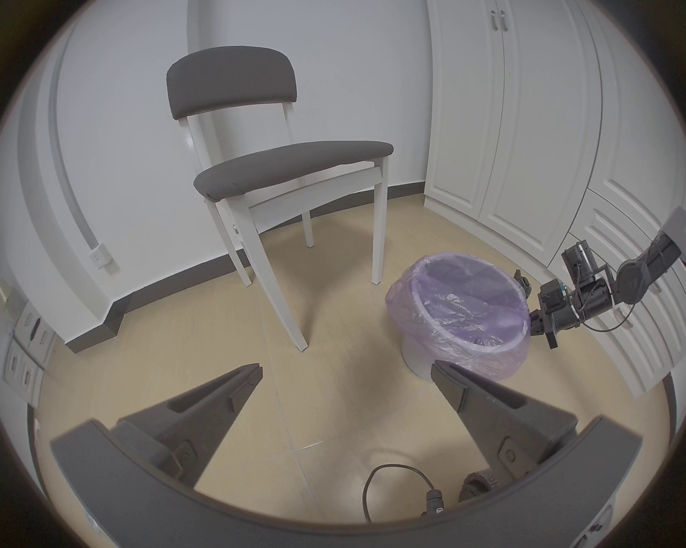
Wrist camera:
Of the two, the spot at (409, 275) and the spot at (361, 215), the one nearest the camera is the spot at (409, 275).
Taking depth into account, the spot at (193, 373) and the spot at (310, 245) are 66.7 centimetres apart.
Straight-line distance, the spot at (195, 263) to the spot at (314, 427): 74.9 centimetres.
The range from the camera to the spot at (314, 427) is 33.4 centimetres.
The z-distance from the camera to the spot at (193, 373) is 42.0 centimetres.
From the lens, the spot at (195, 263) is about 65.2 centimetres away.
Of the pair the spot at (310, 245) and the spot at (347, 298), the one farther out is the spot at (310, 245).
